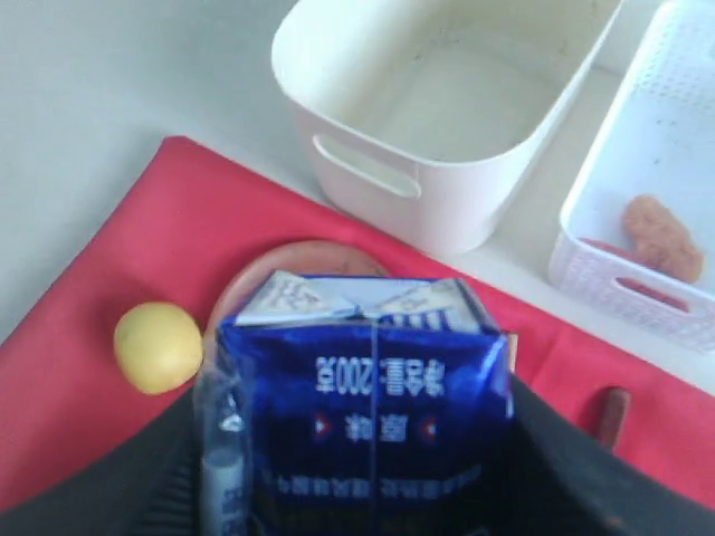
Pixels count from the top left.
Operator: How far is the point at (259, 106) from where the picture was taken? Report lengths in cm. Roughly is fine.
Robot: 52 cm
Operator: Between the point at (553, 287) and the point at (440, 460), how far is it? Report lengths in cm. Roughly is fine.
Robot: 36 cm
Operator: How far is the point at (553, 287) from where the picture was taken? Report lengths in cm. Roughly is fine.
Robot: 41 cm
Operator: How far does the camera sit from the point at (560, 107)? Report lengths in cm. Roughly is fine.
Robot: 33 cm
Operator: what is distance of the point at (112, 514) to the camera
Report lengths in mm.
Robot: 63 mm
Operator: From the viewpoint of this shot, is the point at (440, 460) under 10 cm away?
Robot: yes
